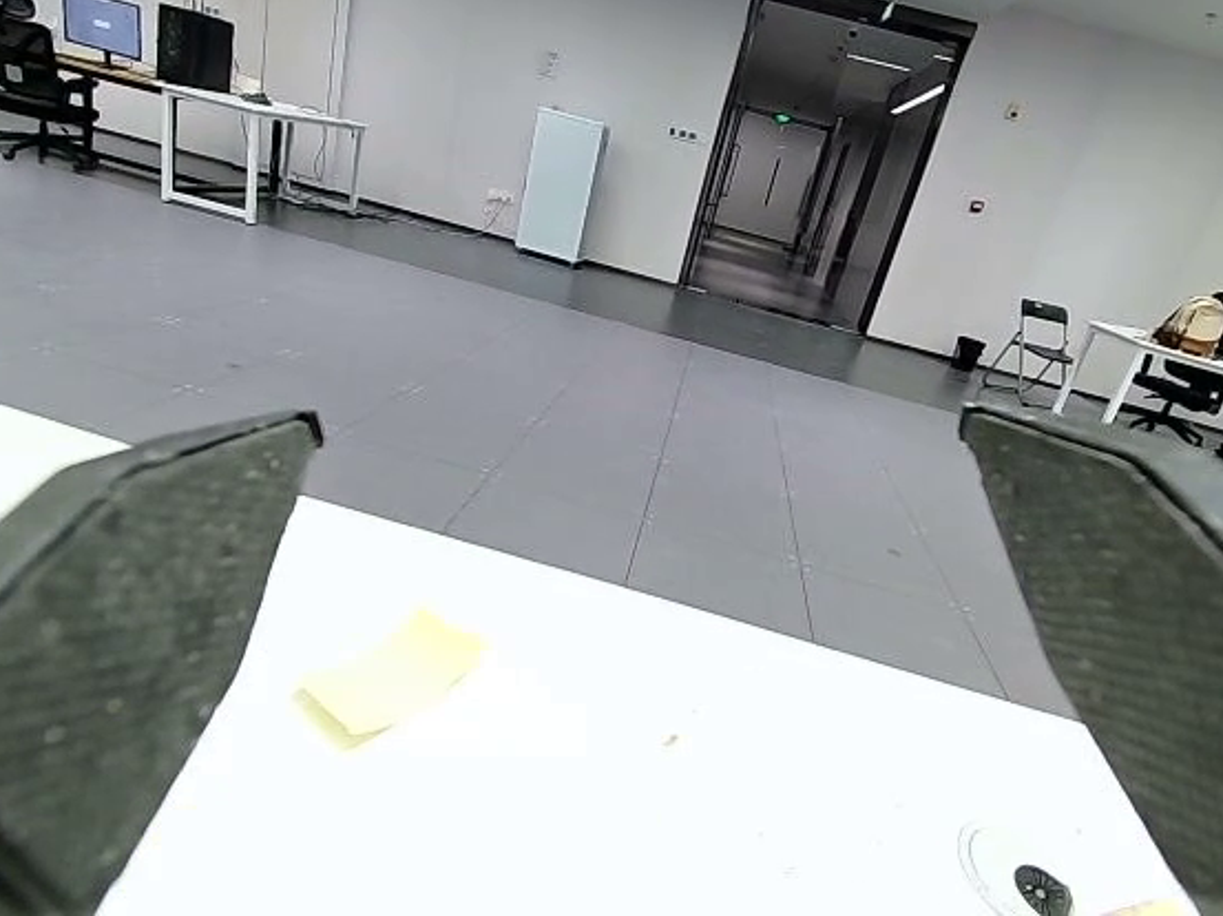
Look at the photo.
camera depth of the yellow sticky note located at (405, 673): 373 mm.
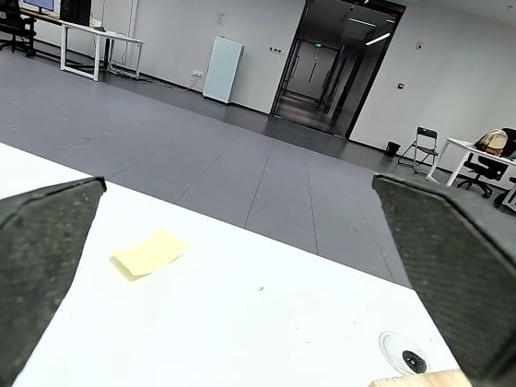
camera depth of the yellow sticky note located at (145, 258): 371 mm.
